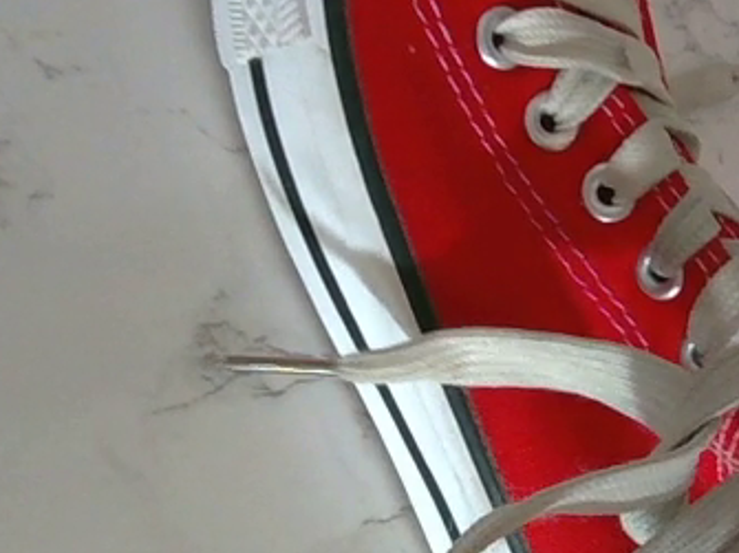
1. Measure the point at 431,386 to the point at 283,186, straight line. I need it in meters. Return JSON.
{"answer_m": 0.041}
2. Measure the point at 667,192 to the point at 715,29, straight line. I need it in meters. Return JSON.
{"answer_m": 0.162}
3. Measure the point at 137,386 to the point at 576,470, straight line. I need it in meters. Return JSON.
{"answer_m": 0.073}
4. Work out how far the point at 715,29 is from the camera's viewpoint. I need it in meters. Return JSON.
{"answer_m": 0.272}
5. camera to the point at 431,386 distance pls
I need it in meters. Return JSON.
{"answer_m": 0.141}
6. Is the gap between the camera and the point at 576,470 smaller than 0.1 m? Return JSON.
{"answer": false}
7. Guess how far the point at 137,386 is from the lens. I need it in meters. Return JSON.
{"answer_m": 0.134}
